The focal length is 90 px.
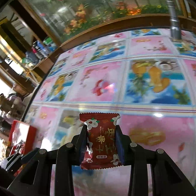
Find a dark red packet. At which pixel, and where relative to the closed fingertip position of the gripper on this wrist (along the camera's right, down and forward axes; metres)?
[102, 140], offset (0.000, 0.004, -0.029)

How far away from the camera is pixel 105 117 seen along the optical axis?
116 mm

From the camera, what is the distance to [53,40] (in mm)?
1093

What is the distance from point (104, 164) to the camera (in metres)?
0.088

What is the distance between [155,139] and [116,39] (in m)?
0.373

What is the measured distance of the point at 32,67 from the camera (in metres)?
1.502

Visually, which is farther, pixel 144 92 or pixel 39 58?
pixel 39 58

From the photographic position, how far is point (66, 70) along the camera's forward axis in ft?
1.183

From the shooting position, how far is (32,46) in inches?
50.37

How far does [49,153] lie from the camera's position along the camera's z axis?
6.7 centimetres

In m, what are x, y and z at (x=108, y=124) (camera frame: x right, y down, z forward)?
(0.012, 0.031, 0.108)

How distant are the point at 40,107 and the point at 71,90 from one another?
16.6cm

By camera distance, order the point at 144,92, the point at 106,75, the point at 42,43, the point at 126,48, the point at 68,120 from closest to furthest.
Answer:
the point at 144,92 < the point at 68,120 < the point at 106,75 < the point at 126,48 < the point at 42,43

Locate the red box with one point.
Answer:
(21, 134)

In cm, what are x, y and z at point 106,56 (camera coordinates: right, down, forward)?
(2.5, -13.1, 27.3)

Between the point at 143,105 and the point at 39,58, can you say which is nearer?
the point at 143,105

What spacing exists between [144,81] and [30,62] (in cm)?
201.5

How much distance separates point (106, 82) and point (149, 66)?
0.106 metres

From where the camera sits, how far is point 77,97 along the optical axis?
0.735ft
